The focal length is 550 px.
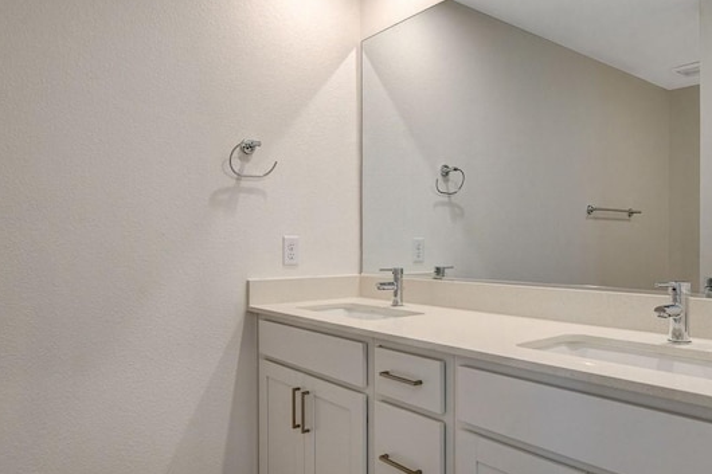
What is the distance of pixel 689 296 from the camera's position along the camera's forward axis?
1.37 metres

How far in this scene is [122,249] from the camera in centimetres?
170

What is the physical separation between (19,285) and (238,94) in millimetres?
932

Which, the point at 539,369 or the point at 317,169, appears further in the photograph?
the point at 317,169

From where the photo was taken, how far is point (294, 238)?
2.08 meters

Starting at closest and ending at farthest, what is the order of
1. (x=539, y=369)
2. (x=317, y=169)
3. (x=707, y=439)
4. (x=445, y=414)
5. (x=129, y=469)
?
(x=707, y=439) < (x=539, y=369) < (x=445, y=414) < (x=129, y=469) < (x=317, y=169)

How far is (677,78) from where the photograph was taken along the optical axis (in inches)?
54.7

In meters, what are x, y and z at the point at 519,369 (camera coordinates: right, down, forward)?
(0.33, 0.27, 1.10)

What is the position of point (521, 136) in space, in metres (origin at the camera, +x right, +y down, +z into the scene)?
(0.54, -0.33, 1.79)

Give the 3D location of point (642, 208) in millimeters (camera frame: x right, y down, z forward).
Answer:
(757, -74, 1454)

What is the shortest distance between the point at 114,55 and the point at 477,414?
4.85ft

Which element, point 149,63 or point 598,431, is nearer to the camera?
point 598,431

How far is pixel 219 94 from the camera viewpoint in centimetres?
190

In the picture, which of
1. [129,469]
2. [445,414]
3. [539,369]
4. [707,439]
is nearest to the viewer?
[707,439]

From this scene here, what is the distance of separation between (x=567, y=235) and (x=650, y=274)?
0.27 meters

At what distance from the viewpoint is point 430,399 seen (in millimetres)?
1271

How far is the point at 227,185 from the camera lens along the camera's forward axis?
191 cm

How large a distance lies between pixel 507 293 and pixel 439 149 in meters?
0.62

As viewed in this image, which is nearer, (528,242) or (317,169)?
(528,242)

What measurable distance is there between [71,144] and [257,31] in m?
0.78

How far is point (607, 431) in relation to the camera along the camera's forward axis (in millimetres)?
948

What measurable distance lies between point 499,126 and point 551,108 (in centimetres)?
21

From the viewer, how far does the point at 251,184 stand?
1.97 m
